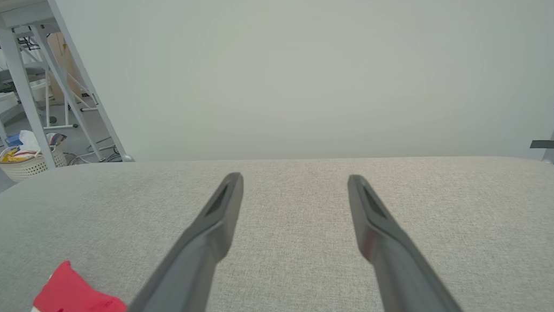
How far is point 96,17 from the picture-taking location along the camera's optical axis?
0.668 metres

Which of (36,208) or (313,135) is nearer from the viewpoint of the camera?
(36,208)

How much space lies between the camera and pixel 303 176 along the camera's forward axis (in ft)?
1.404

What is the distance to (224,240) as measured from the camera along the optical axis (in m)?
0.085

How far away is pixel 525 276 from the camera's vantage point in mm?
230

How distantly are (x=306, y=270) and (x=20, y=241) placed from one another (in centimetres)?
41.4

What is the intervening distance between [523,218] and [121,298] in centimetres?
45.5

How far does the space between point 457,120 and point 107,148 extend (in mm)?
1838

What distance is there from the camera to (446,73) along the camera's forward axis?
1.763 feet

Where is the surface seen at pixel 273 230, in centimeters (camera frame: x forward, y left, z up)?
(32.2, 0.4, -9.1)

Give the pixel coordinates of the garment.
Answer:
[69,309]

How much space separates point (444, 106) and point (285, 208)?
45.9 cm

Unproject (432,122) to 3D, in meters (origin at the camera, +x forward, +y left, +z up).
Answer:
(0.596, -0.361, 0.077)

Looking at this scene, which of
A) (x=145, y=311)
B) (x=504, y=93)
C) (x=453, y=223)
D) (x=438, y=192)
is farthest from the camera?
(x=504, y=93)

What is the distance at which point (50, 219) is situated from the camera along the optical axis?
1.351ft

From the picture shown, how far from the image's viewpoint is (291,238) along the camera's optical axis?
0.307 m

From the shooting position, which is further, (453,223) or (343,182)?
(343,182)

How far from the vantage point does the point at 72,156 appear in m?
1.670
